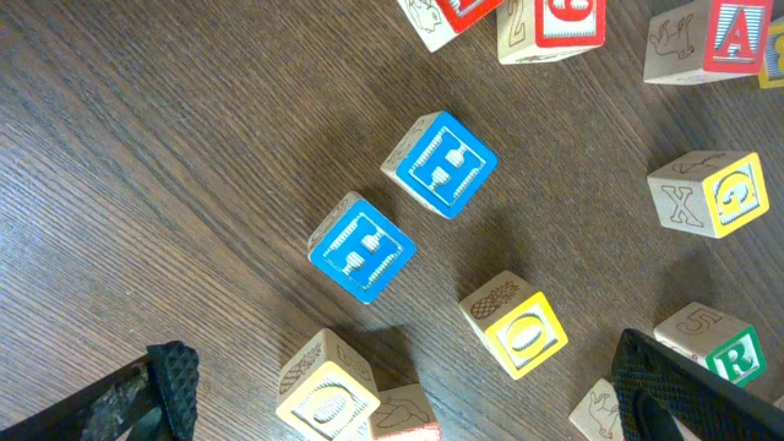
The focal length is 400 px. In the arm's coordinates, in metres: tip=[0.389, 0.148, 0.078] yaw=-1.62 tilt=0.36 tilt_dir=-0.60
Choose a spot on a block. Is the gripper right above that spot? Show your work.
Block: at (439, 164)
Going straight down, the gripper lands at: (361, 287)
Gap right in the image ≈ 0.030 m
Gap up in the image ≈ 0.047 m
Image right, in the arm's axes = (cos(yaw), sin(yaw)) = (cos(-1.62), sin(-1.62)) = (-0.049, -0.999)
Image up, in the arm's axes = (-sin(yaw), cos(yaw)) = (0.999, -0.049)
Move = gap right * image right + gap up * image up = 0.030 * (-0.049, -0.999) + 0.047 * (0.999, -0.049) = (0.045, -0.032) m
New position = tip + move = (0.389, 0.148) + (0.045, -0.032) = (0.434, 0.116) m
Distance to move = sqrt(0.045^2 + (-0.032)^2) = 0.055 m
Lined up (within 0.02 m)? 0.055 >= 0.02, so no
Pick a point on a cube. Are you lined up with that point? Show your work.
Cube: at (708, 191)
Going straight down, the gripper lands at: (361, 287)
Gap right in the image ≈ 0.155 m
Gap up in the image ≈ 0.036 m
Image right, in the arm's axes = (cos(yaw), sin(yaw)) = (cos(-1.62), sin(-1.62)) = (-0.049, -0.999)
Image up, in the arm's axes = (-sin(yaw), cos(yaw)) = (0.999, -0.049)
Move = gap right * image right + gap up * image up = 0.155 * (-0.049, -0.999) + 0.036 * (0.999, -0.049) = (0.028, -0.157) m
New position = tip + move = (0.389, 0.148) + (0.028, -0.157) = (0.417, -0.009) m
Distance to move = sqrt(0.028^2 + (-0.157)^2) = 0.159 m
Lined up (within 0.02 m)? 0.159 >= 0.02, so no
